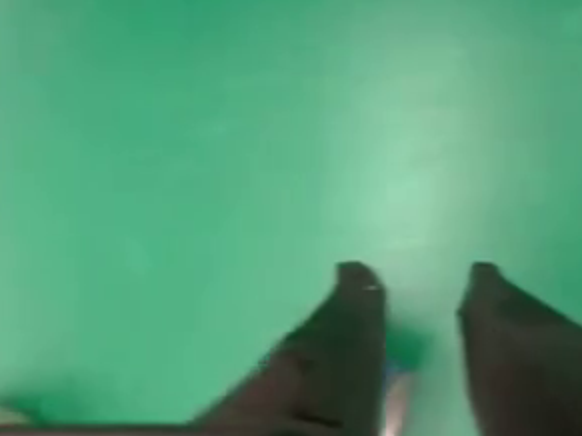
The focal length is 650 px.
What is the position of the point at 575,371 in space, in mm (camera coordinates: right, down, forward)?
(30, 16, 66)

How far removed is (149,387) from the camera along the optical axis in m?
0.277

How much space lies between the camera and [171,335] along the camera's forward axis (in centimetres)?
27.4

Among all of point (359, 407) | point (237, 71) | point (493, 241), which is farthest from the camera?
point (237, 71)

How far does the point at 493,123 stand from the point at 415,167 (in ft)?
0.105

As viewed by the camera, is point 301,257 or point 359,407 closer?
point 359,407

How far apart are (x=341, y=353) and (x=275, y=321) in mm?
184

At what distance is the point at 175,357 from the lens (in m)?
0.273

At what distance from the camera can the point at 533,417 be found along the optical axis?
0.227 ft

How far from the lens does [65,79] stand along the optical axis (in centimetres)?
29.4

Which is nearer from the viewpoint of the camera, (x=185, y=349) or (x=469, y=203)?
(x=469, y=203)

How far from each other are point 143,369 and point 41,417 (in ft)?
0.187

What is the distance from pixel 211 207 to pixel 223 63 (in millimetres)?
58

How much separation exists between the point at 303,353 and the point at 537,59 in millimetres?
179

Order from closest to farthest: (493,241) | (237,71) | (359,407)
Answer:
(359,407) → (493,241) → (237,71)

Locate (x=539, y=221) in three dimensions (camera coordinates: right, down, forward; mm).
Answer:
(86, 1, 217)

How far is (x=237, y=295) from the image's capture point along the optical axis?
262 mm

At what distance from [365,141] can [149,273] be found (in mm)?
107

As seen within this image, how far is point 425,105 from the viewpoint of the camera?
0.232 m

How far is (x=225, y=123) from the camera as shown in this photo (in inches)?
10.36

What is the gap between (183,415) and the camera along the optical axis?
0.890 feet

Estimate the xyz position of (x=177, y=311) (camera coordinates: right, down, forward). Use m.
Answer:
(-0.045, 0.038, 0.273)
